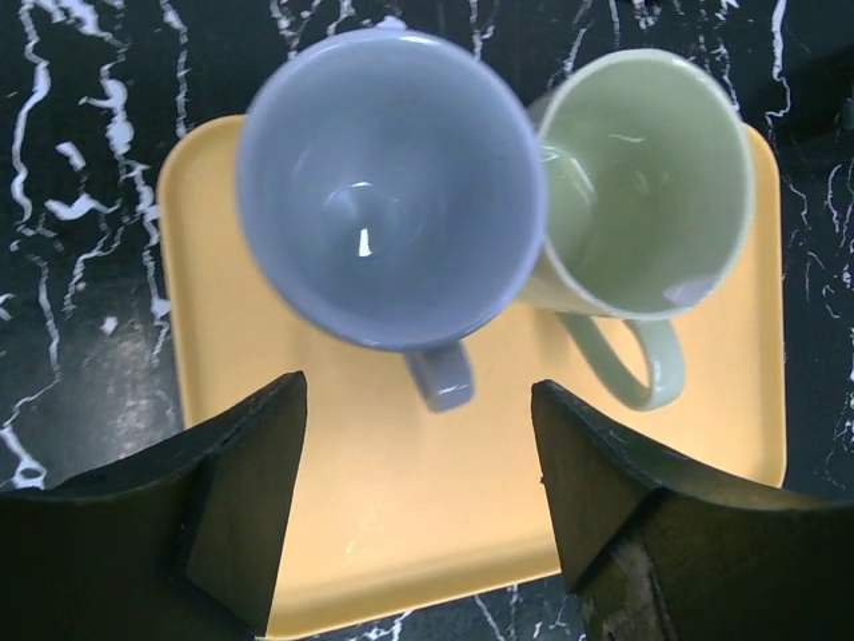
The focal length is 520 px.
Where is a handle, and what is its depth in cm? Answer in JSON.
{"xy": [657, 337], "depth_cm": 18.8}
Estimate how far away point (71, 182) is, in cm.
20.3
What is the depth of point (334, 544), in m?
0.236
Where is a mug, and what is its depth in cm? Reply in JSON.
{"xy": [647, 159], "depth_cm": 20.9}
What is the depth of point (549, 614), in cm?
27.3
